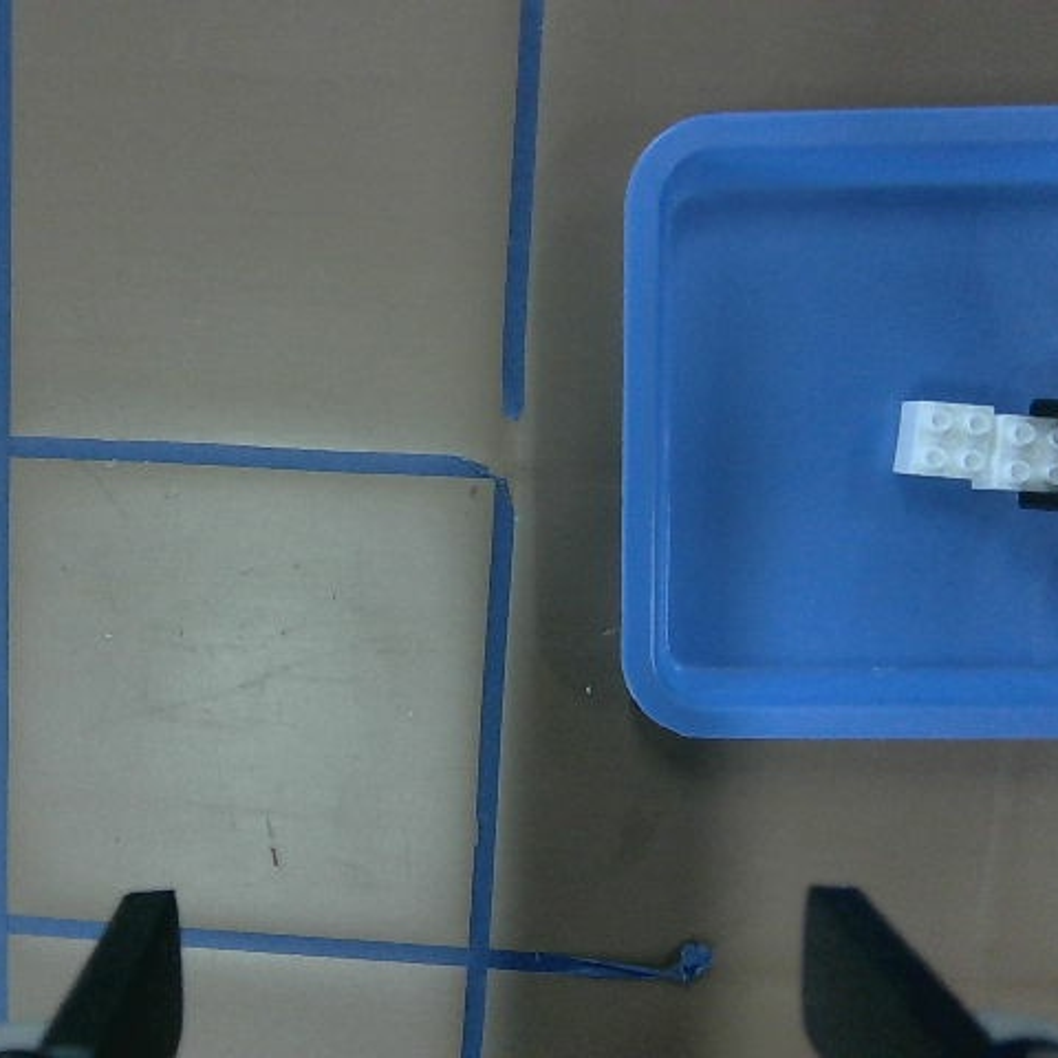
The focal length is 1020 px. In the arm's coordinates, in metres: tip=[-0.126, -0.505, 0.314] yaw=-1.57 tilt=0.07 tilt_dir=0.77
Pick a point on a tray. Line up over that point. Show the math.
Tray: at (807, 618)
Where the gripper would land: (482, 609)
Error right in the picture ≈ 0.150 m
Error up in the picture ≈ -0.006 m
Picture right, in the arm's axes = (cos(yaw), sin(yaw)) = (cos(-1.57), sin(-1.57)) = (0.001, -1.000)
Picture up, in the arm's axes = (-sin(yaw), cos(yaw)) = (1.000, 0.001)
Move = error right · picture right + error up · picture up = 0.150 · (0.001, -1.000) + (-0.006) · (1.000, 0.001) = (-0.006, -0.150) m
Target = tip + move = (-0.126, -0.505) + (-0.006, -0.150) = (-0.132, -0.655) m
Distance to move = √((-0.006)² + (-0.150)²) = 0.150 m
Lined up before moving (within 0.02 m)? 0.150 ≥ 0.02, so no
